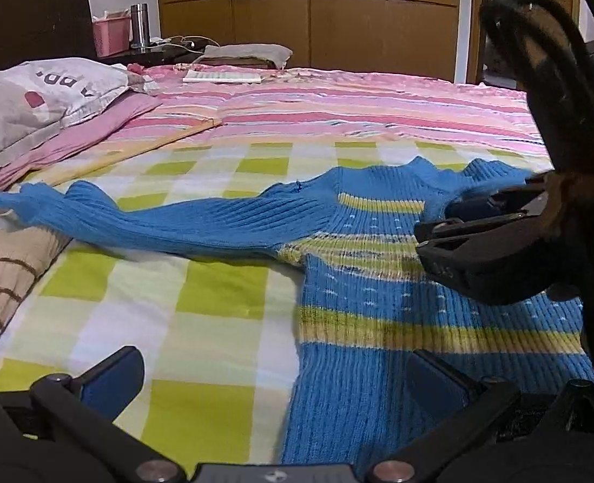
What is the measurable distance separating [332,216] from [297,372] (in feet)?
0.497

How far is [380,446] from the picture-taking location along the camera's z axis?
0.530ft

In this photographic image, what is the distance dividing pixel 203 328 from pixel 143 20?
1444 mm

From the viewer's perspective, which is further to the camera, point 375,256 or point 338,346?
point 375,256

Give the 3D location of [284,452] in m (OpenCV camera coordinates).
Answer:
(-0.005, 0.091, 0.158)

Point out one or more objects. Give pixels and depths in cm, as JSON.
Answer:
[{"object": "small blue knit sweater", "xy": [380, 272], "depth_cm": 26.6}]

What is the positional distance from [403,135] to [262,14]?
1.763 m

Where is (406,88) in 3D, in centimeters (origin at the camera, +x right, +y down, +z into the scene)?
(26.6, -36.9, 90.4)

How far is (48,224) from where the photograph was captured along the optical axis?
281 millimetres

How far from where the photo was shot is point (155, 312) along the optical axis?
23.7cm

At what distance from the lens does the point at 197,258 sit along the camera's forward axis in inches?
11.09

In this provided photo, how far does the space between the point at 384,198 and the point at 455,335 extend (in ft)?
0.567

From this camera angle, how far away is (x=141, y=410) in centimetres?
18.2

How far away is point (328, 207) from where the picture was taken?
33.0 centimetres

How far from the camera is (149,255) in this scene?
283 mm

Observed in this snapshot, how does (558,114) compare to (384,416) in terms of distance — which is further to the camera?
(384,416)

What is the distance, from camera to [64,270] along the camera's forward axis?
0.886 ft
